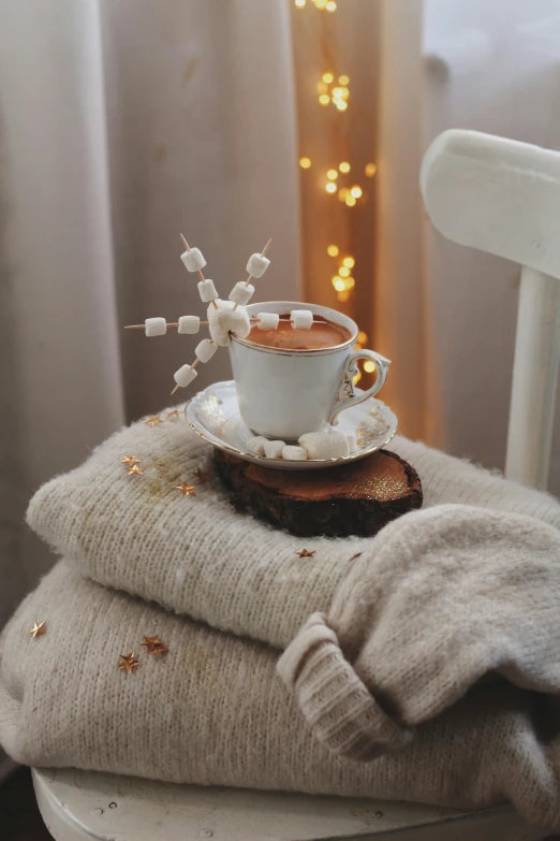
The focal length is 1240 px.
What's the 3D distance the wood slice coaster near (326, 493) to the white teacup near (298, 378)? ~80 millimetres
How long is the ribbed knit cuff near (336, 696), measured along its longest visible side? Looks like 79 millimetres.
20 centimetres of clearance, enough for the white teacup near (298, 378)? yes
